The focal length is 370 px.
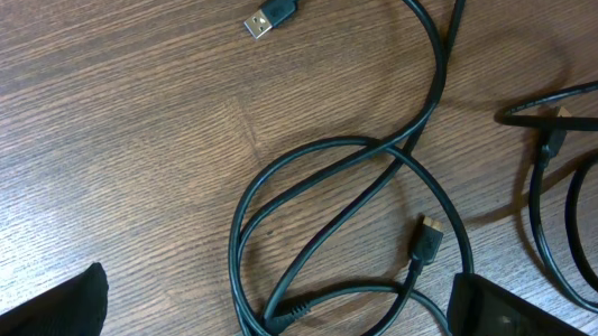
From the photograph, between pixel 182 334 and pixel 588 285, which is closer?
pixel 182 334

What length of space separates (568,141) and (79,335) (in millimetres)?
291

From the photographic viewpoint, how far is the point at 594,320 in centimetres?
24.9

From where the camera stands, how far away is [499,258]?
23.9 cm

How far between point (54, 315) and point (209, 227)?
13.7 cm

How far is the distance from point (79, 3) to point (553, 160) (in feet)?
1.032

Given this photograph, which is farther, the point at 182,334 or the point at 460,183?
the point at 460,183

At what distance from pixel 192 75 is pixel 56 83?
0.077 metres

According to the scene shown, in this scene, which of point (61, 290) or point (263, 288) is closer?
point (61, 290)

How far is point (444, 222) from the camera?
0.233 meters

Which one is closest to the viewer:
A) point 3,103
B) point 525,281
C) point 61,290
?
point 61,290

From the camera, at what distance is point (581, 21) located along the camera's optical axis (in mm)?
254

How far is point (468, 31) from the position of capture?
0.240 meters

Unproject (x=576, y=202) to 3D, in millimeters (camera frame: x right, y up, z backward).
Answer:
(174, -21, -234)

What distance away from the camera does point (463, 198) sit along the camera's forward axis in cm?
23.6

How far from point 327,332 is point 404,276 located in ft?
0.190

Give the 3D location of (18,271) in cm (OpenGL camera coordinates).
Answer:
(-15.4, -5.7, -19.3)

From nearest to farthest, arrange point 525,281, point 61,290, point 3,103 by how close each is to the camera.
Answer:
1. point 61,290
2. point 3,103
3. point 525,281

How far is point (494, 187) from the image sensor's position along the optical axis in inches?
9.43

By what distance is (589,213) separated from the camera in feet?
0.822

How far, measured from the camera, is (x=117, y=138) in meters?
0.204

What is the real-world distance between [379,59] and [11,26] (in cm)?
21.8

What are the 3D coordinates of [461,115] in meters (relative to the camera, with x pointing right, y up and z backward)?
(0.105, 0.034, -0.238)
